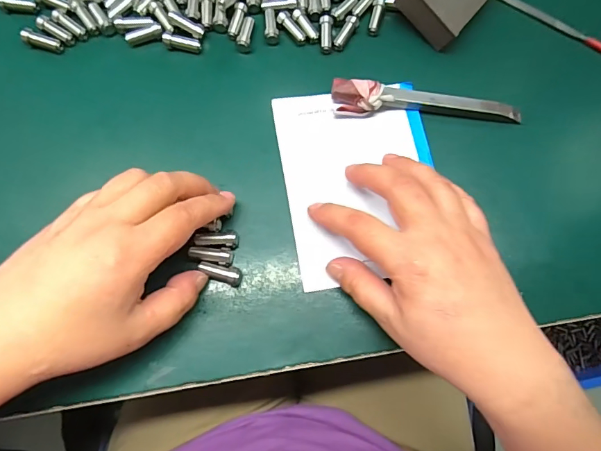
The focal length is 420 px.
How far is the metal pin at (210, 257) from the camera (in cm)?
26.9
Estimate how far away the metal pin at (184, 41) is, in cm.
31.2
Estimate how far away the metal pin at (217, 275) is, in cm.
26.5
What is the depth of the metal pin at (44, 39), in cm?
30.6
